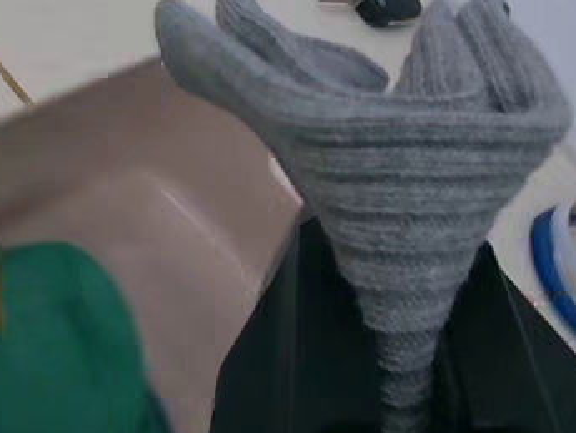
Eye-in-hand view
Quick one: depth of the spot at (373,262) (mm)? ~65 mm.
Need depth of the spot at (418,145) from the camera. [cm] ~6.1 cm.
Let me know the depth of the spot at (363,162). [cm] ~6.2 cm.
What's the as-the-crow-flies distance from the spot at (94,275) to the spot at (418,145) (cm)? ~17.8 cm.
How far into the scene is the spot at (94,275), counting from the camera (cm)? ~22.0 cm.
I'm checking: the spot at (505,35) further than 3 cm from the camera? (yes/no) Yes.
